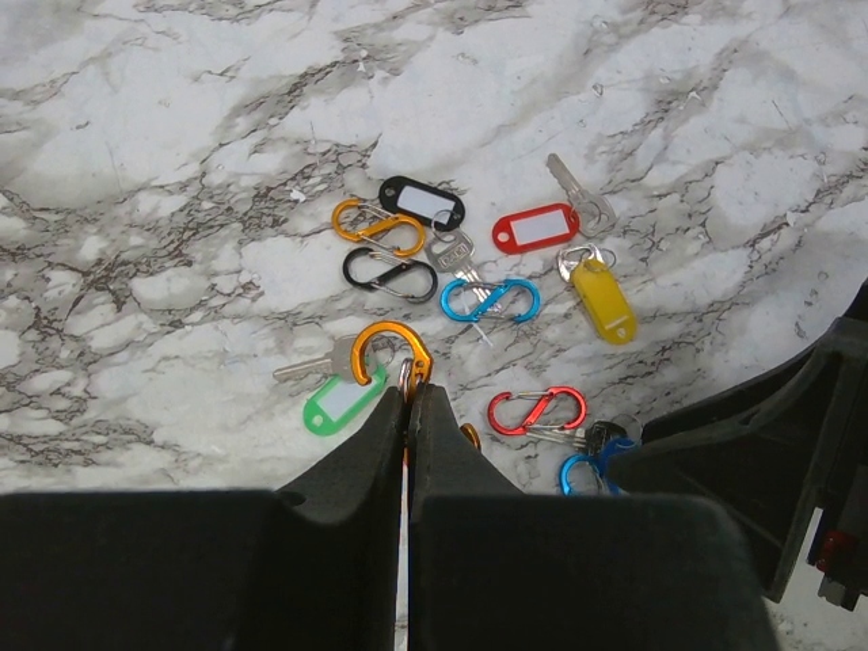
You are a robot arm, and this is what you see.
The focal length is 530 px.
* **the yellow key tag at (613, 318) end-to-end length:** 4.8 cm.
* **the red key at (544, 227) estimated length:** 4.8 cm.
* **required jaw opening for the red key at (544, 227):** 2.1 cm.
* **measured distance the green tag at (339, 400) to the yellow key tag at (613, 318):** 15.0 cm.
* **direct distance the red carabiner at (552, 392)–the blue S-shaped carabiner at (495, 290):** 6.0 cm.
